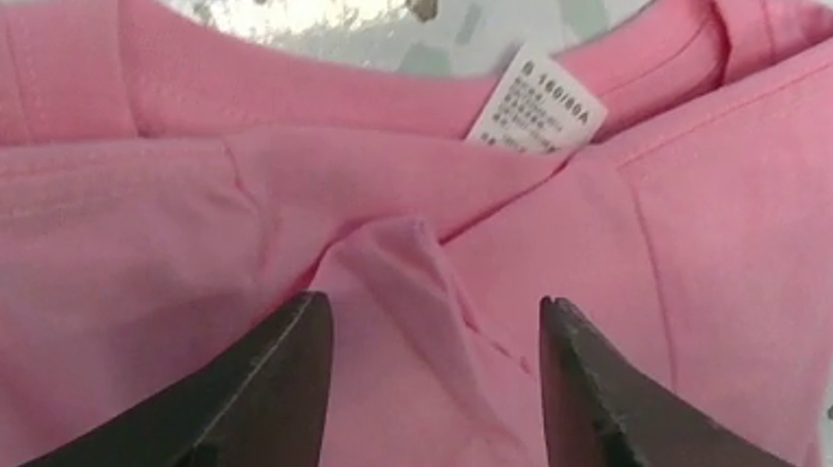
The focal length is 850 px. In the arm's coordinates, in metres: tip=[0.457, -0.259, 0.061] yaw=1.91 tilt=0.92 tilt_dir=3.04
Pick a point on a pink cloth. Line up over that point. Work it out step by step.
Pink cloth: at (81, 181)
Spot straight below the gripper: (357, 281)
Offset right in the picture ≈ -0.054 m
Offset up in the picture ≈ 0.022 m
Picture right, in the arm's axes = (cos(yaw), sin(yaw)) = (cos(1.91), sin(1.91)) = (-0.333, 0.943)
Picture up, in the arm's axes = (-sin(yaw), cos(yaw)) = (-0.943, -0.333)
Move = offset right × picture right + offset up × picture up = -0.054 × (-0.333, 0.943) + 0.022 × (-0.943, -0.333) = (-0.003, -0.058) m
Target = tip + move = (0.457, -0.259) + (-0.003, -0.058) = (0.454, -0.317) m
Length of the move = √((-0.003)² + (-0.058)²) = 0.058 m
Lined up before moving (within 0.02 m)? 0.058 ≥ 0.02, so no
